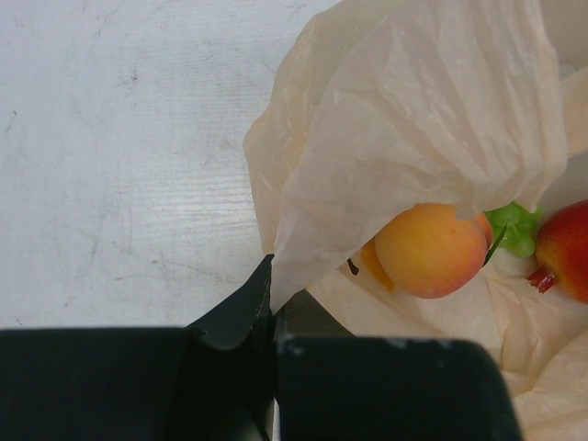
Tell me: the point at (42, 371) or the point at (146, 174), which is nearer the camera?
The point at (42, 371) is the nearer one.
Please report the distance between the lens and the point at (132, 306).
Approximately 280 millimetres.
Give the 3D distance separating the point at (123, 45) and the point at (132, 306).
My estimate is 206 millimetres.
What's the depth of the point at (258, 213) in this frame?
Looks like 280 millimetres.
